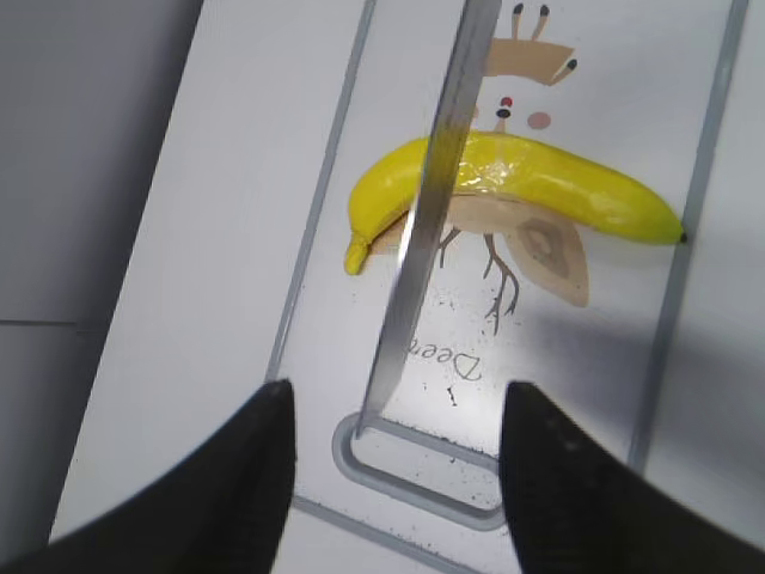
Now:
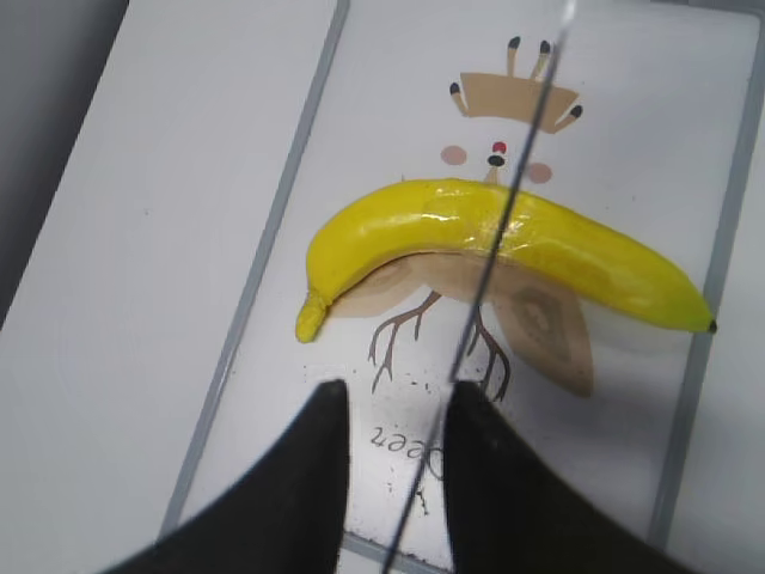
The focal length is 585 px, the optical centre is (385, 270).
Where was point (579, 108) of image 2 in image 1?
[574, 61]
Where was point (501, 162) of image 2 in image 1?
[508, 114]
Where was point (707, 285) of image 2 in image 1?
[687, 204]
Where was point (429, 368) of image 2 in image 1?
[453, 290]
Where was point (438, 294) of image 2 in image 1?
[458, 230]
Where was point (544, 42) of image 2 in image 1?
[543, 6]
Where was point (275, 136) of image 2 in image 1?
[322, 109]
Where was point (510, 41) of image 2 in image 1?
[515, 8]
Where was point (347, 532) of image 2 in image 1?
[393, 423]
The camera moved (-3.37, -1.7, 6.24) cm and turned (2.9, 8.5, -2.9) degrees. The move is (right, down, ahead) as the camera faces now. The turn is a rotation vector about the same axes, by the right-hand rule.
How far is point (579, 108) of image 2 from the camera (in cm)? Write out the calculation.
Match in image 1: (574, 61)
Lens distortion: small
Corrected for the turn = (574, 61) rotated by (-2.9, -8.5, 2.9) degrees = (489, 108)
Shift in x = 489 - 579 = -90 px
Pixels from centre = 489 - 385 = 104 px
Depth = (focal length * move right - pixels from centre * move ahead) / shift = (585 * (-3.37) - 104 * 6.24) / (-90) = (-1971.45 - 648.96) / (-90) = -2620.41 / (-90) = 29.1 cm
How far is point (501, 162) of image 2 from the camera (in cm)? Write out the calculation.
Match in image 1: (508, 114)
Lens distortion: small
Corrected for the turn = (508, 114) rotated by (-2.9, -8.5, 2.9) degrees = (425, 152)
Shift in x = 425 - 501 = -76 px
Pixels from centre = 425 - 385 = 40 px
Depth = (focal length * move right - pixels from centre * move ahead) / shift = (585 * (-3.37) - 40 * 6.24) / (-76) = (-1971.45 - 249.6) / (-76) = -2221.05 / (-76) = 29.2 cm
